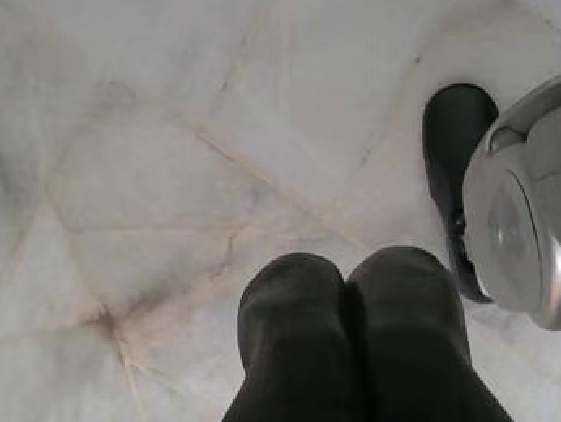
Camera distance of point (209, 197)? Report lengths in millimetres.
=> 624
does the camera sit more than 400 millimetres from the marble floor at pixel (18, 362)
Reply YES or NO.
=> YES.
What's the distance from my viewpoint to point (7, 419)? Report lengths in millimetres.
=> 699
